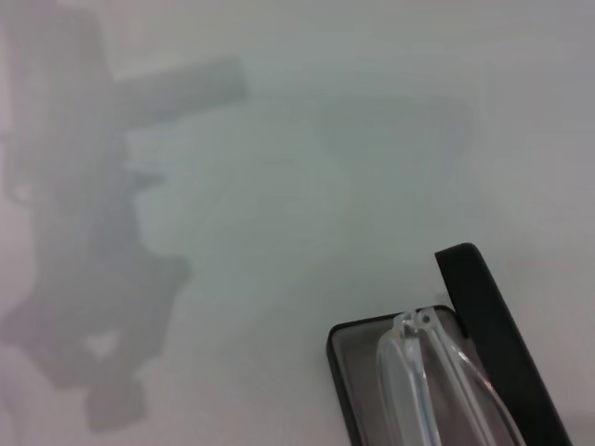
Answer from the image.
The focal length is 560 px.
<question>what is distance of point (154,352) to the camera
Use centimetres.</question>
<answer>28.0 cm</answer>
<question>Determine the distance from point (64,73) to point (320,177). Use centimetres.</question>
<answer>18.9 cm</answer>
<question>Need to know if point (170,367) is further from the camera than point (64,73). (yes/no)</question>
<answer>no</answer>
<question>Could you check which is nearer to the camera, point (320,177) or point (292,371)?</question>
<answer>point (292,371)</answer>
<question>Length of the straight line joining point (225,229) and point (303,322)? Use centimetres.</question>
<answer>7.3 cm</answer>
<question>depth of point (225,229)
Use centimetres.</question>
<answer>32.3 cm</answer>
